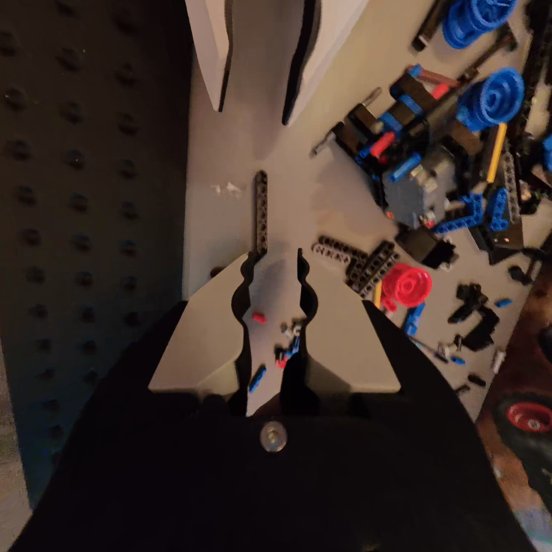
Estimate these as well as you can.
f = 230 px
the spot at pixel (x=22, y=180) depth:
0.12 m
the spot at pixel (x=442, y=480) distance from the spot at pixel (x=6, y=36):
0.22 m
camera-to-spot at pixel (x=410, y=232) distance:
0.18 m
